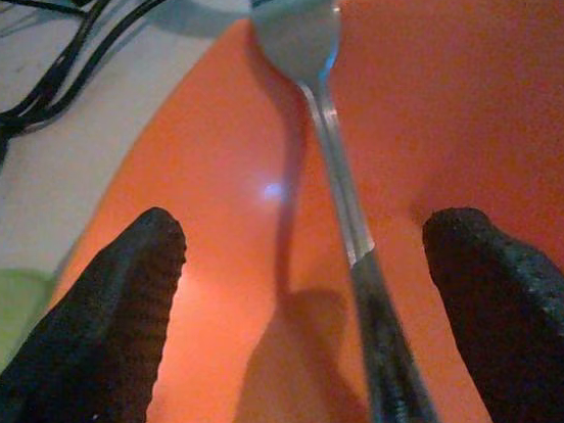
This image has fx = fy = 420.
<question>How far is pixel (218, 91) from me, looking through this camera (centimeters)? Round it. Answer in JSON.</question>
<answer>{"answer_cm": 13}</answer>
<question>In terms of depth, which comes first from the camera: the stainless-steel fork at (321, 138) or pixel (415, 400)? Answer in JSON.</question>
<answer>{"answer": "pixel (415, 400)"}</answer>
<question>Pixel (320, 359) is how far from the camera (centimeters)? Round it. Answer in JSON.</question>
<answer>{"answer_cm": 12}</answer>
